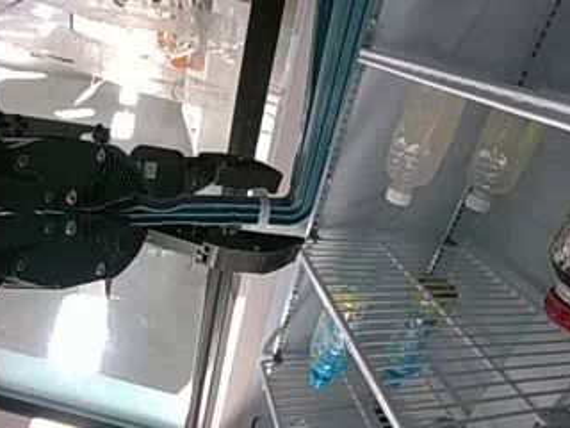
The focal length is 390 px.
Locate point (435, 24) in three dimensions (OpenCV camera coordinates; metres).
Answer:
(0.211, -0.267, 0.547)

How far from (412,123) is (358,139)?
143mm

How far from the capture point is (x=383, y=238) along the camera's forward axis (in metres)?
0.685

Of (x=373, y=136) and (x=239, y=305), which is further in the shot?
(x=239, y=305)

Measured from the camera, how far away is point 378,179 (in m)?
0.621

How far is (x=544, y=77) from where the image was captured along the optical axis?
579 mm

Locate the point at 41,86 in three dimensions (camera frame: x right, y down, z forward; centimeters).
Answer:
(-37.1, -19.5, 56.9)

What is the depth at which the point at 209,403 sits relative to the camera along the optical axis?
31.65 inches

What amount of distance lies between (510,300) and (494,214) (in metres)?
0.144

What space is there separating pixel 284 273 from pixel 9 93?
0.516 m

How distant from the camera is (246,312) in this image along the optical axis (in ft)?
2.236

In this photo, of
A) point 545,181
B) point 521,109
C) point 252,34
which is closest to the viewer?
point 521,109

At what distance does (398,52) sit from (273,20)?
0.599 feet

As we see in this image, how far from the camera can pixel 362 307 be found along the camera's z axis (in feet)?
1.742

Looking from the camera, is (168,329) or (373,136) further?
(168,329)

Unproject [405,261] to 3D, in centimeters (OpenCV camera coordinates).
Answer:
(22.2, 8.8, 72.6)

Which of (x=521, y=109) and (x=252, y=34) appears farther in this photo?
(x=252, y=34)

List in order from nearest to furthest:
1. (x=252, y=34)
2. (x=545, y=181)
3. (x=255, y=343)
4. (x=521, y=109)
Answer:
(x=521, y=109)
(x=252, y=34)
(x=545, y=181)
(x=255, y=343)

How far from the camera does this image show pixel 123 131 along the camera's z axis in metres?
0.608

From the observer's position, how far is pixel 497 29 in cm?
56.6

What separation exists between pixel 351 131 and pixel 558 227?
33.5 cm

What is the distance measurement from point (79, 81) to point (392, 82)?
46.5 centimetres

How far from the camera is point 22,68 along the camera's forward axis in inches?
21.89
